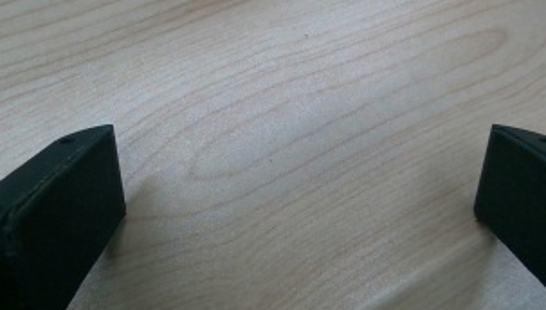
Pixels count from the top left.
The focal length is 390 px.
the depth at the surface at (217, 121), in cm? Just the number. 14.5
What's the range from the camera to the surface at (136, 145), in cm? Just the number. 13.9
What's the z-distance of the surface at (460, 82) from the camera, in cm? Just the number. 15.6
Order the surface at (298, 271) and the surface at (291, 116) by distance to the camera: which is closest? surface at (298, 271)
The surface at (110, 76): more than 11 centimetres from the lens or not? Yes.
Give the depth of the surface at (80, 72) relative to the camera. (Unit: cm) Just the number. 15.2
